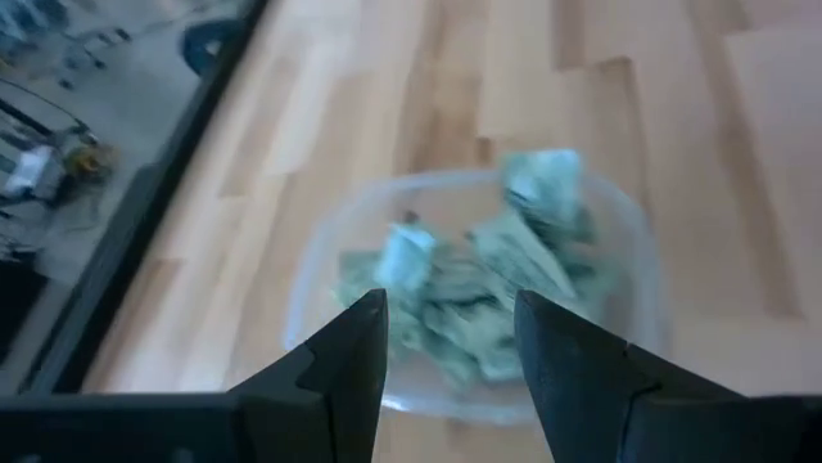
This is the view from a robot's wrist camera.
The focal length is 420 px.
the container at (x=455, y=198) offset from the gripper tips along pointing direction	13cm
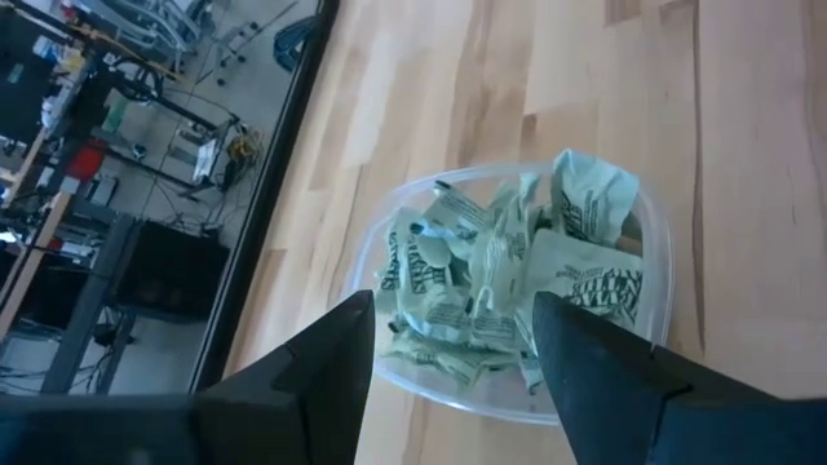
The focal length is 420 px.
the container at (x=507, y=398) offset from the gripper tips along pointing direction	5cm
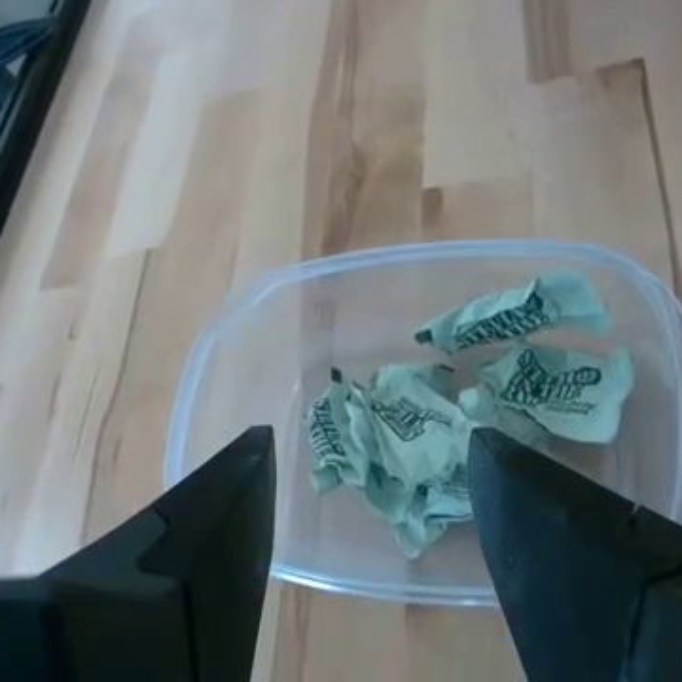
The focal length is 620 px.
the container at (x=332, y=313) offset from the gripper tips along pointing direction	14cm
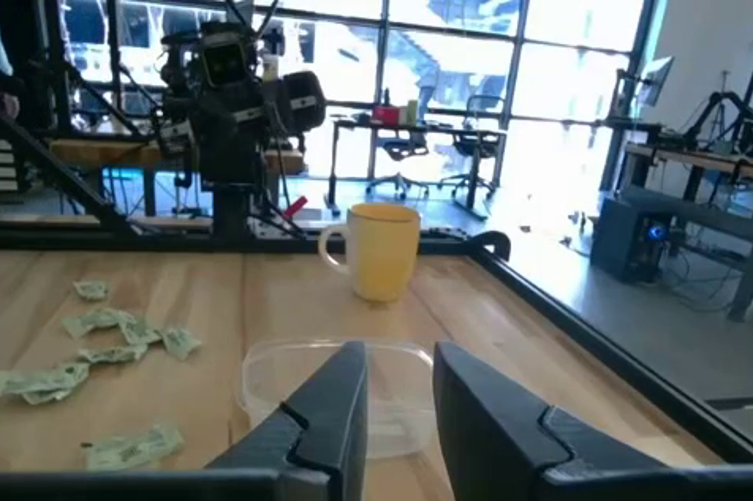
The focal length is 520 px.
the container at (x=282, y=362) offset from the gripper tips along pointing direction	25cm
